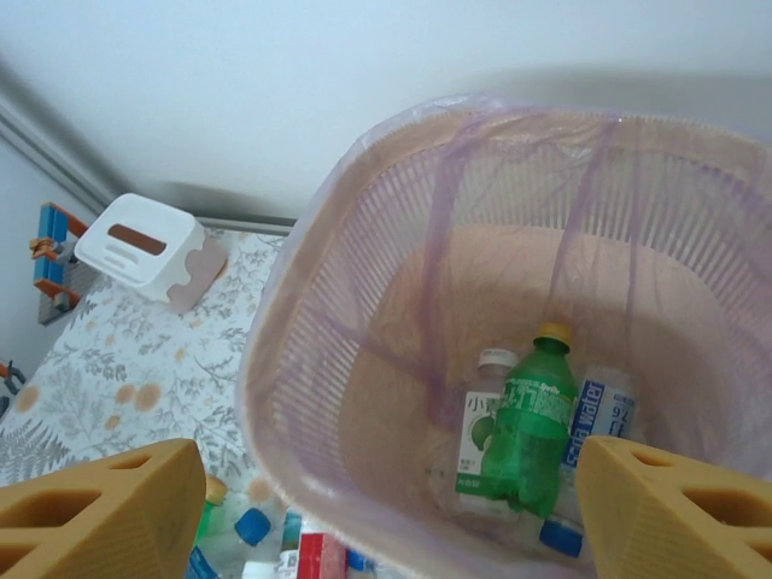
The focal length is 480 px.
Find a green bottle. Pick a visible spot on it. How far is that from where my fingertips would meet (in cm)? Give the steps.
Where the fingertips would meet: at (390, 461), depth ≈ 9.4 cm
Green bottle: at (524, 452), depth ≈ 38.0 cm
Ahead = object depth − fingertip depth = 38.0 − 9.4 = 28.6 cm
Right of the fingertips ≈ 10.9 cm
Down from the fingertips ≈ 9.8 cm
Total distance = √(ahead² + right² + down²) = √(28.6² + 10.9² + 9.8²) = 32.1 cm
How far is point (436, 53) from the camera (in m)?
0.415
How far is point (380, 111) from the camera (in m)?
0.497
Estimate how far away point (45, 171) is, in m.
0.752
